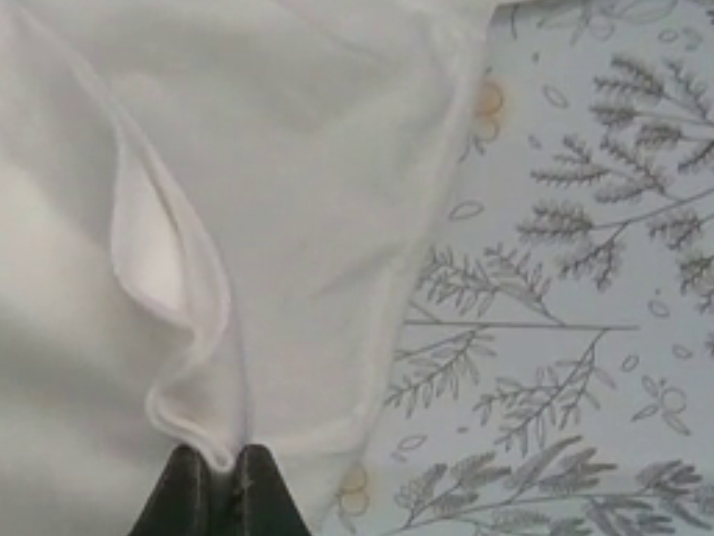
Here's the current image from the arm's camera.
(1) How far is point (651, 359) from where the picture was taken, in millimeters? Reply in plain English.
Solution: Seen from the camera, point (651, 359) lies at a depth of 354 millimeters.
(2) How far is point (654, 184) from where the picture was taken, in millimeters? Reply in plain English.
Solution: Seen from the camera, point (654, 184) lies at a depth of 369 millimeters.
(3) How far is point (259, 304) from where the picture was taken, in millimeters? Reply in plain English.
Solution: Seen from the camera, point (259, 304) lies at a depth of 332 millimeters.
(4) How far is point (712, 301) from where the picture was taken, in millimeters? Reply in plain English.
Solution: Seen from the camera, point (712, 301) lies at a depth of 363 millimeters.
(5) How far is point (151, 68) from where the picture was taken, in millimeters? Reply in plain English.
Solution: Seen from the camera, point (151, 68) lies at a depth of 343 millimeters.
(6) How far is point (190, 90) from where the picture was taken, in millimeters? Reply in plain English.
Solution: Seen from the camera, point (190, 90) lies at a depth of 344 millimeters.
